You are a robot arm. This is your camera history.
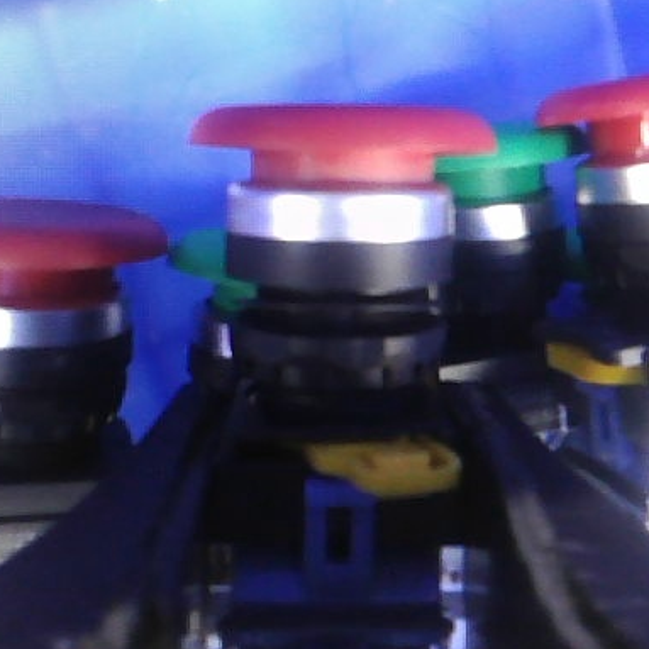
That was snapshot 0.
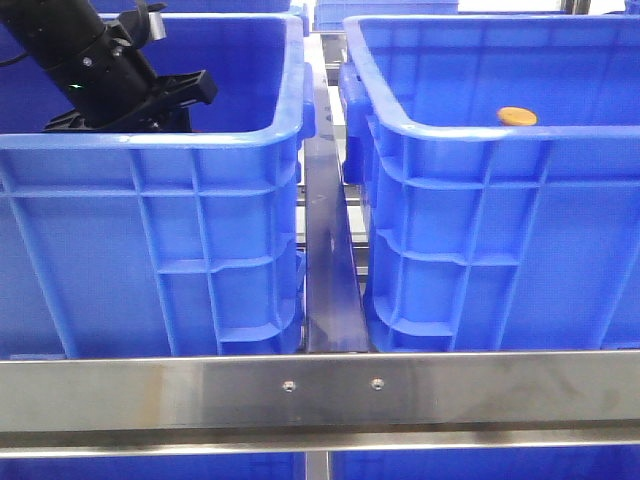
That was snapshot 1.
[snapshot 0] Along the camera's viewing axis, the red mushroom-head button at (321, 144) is 9.3 cm out.
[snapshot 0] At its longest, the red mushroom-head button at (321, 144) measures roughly 3.7 cm.
